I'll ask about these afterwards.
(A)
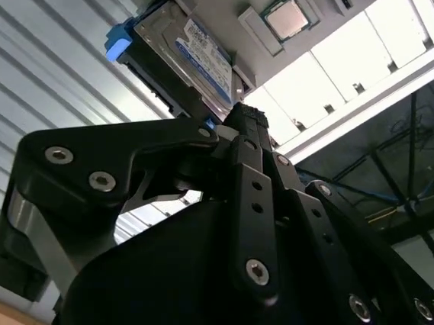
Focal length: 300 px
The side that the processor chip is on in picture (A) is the right.
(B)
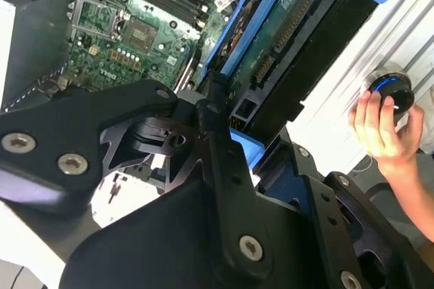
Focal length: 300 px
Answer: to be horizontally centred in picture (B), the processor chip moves right.
